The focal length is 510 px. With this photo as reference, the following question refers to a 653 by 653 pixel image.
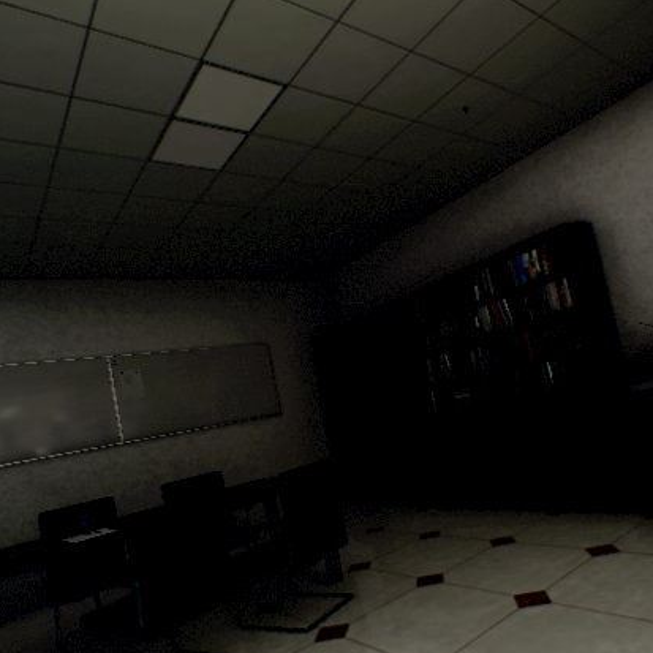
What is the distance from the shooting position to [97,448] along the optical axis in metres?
5.06

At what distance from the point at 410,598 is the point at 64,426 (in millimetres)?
3753

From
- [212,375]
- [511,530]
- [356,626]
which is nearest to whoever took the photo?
[356,626]

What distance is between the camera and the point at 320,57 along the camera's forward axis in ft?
9.40

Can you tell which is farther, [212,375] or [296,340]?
[296,340]

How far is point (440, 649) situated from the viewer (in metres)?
2.11

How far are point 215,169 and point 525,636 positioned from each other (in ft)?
11.3

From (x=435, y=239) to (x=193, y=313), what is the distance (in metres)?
2.85

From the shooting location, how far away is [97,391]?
5238 mm

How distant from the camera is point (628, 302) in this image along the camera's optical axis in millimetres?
3725

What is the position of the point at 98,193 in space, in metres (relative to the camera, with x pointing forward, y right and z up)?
(3.87, -1.59, 0.91)

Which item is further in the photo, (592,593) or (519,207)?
(519,207)

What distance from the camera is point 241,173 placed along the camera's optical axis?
3.91 metres

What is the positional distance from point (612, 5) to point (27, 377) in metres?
5.32

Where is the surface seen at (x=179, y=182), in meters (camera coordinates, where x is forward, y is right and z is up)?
(3.90, -1.04, 1.02)

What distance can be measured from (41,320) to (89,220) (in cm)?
150

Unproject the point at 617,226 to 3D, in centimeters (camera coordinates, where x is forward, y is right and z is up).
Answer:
(379, 225, 76)

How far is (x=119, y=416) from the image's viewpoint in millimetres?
5271

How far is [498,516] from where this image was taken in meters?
4.09

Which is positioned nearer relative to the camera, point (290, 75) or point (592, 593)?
point (592, 593)

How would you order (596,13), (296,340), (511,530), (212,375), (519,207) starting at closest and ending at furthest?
(596,13) < (511,530) < (519,207) < (212,375) < (296,340)

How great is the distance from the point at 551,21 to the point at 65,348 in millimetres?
4845

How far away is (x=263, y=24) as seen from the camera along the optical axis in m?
2.59
